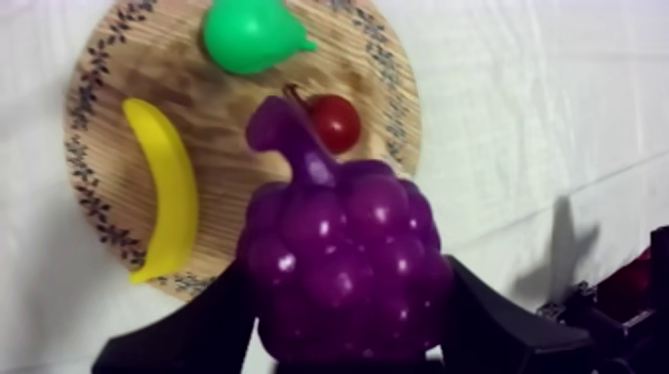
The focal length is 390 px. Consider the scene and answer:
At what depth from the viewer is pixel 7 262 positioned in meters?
0.281

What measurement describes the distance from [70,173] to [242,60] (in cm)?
18.4

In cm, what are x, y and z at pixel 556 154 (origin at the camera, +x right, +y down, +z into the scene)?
(27.4, -4.4, 41.8)

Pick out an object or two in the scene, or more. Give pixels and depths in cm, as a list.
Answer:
- pear (248, 36): 25.7 cm

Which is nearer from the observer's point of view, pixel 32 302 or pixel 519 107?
pixel 32 302

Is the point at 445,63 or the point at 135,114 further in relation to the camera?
the point at 445,63

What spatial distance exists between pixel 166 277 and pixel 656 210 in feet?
2.486

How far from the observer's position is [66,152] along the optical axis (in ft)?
0.913

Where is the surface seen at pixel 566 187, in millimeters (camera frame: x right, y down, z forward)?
(300, -3, 432)

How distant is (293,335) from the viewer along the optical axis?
0.108 meters

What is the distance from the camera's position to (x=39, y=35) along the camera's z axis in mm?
258

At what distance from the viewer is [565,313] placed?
0.424 metres

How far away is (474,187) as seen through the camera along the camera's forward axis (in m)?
0.393

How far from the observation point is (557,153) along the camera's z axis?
0.419m

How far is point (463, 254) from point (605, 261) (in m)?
0.295

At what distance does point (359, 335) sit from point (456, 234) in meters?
0.315

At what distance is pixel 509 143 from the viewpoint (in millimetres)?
396

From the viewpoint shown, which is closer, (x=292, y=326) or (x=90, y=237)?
(x=292, y=326)
